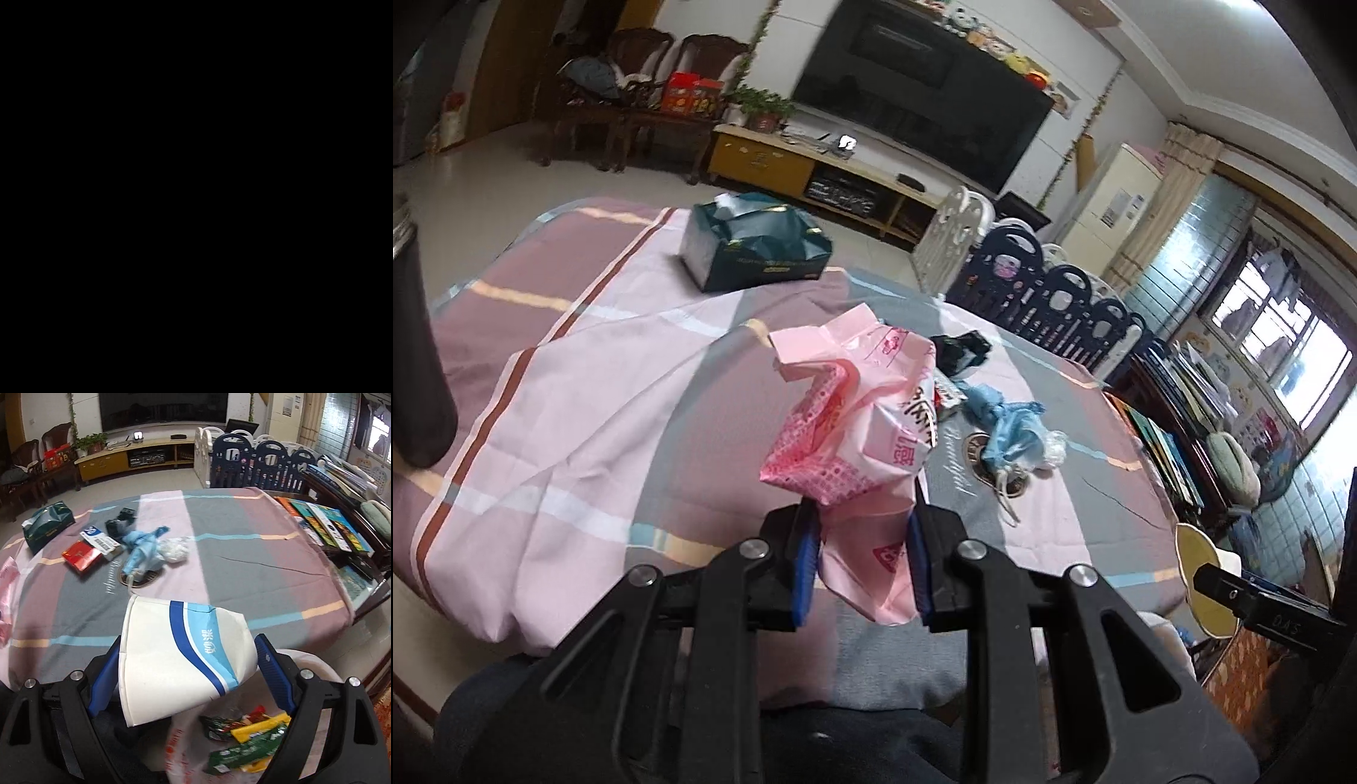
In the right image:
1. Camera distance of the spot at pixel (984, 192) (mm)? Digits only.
2462
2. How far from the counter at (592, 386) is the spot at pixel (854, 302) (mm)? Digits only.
318
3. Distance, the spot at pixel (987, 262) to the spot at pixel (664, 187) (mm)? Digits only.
1843
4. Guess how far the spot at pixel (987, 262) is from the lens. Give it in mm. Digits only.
1563
